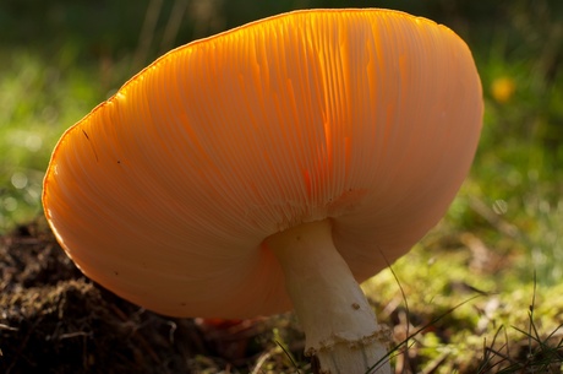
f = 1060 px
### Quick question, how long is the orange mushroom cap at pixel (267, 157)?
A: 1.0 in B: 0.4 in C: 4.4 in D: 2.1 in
C: 4.4 in

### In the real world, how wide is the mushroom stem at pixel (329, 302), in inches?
0.7 in.

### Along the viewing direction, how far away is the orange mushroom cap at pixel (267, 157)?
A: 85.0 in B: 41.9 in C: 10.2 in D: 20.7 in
C: 10.2 in

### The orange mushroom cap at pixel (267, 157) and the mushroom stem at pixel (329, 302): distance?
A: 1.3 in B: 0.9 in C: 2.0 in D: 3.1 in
C: 2.0 in

